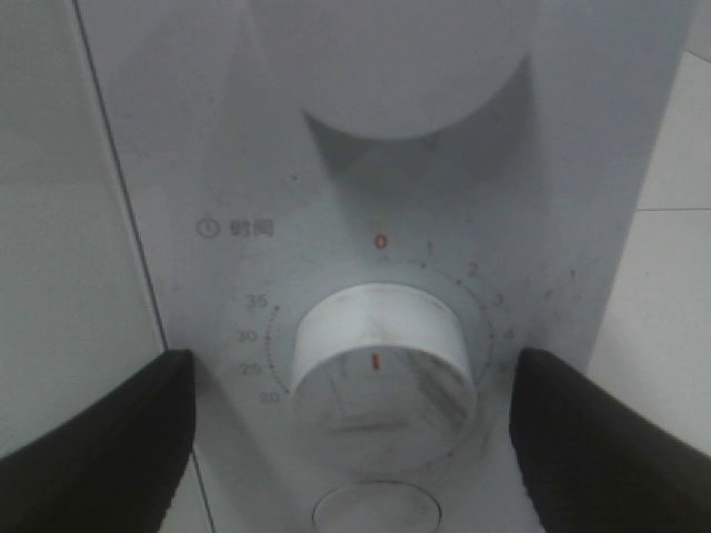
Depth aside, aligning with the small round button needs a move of 0.2 inches to the right and 2.0 inches down.
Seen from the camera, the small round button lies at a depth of 6.0 inches.
